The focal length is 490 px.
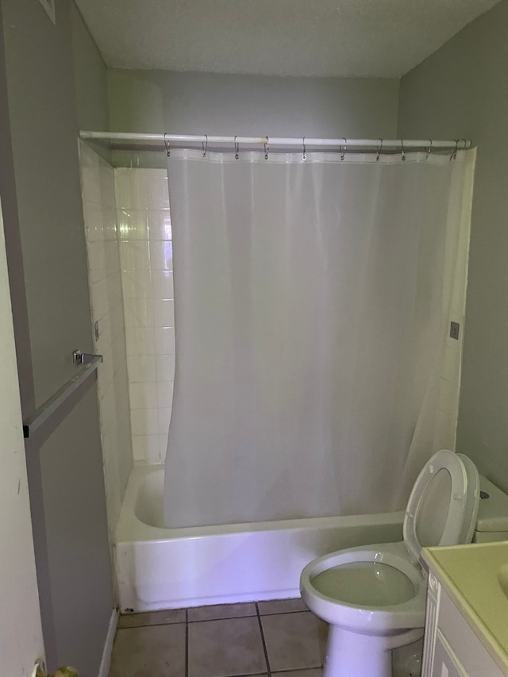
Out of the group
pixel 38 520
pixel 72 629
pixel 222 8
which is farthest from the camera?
pixel 222 8

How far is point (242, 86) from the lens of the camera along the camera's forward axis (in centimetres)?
243

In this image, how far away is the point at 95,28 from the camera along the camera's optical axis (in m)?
1.91

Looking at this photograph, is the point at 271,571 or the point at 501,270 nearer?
the point at 501,270

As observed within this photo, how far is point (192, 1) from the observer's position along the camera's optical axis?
1692 millimetres

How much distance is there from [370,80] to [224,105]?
0.76 metres

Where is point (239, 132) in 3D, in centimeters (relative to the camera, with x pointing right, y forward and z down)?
(-7, 248, -105)

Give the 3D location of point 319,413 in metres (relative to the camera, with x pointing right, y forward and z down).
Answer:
(0.28, 2.08, 0.32)

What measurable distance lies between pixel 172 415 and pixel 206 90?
63.0 inches

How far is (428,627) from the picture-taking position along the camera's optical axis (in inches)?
45.6

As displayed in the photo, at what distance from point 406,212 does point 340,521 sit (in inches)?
52.4

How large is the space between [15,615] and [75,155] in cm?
141

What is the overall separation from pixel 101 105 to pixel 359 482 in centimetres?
204

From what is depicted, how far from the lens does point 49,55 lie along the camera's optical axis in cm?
137

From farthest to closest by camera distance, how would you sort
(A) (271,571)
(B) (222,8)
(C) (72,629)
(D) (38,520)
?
1. (A) (271,571)
2. (B) (222,8)
3. (C) (72,629)
4. (D) (38,520)

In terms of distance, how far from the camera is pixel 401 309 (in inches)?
79.2

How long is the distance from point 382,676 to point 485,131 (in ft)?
6.42

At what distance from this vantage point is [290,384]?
6.67ft

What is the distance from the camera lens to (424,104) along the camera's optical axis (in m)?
2.26

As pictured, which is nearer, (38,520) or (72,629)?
(38,520)

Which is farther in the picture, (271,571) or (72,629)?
(271,571)

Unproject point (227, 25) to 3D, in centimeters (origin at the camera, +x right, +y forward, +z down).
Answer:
(-10, 188, -121)

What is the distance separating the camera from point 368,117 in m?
2.53
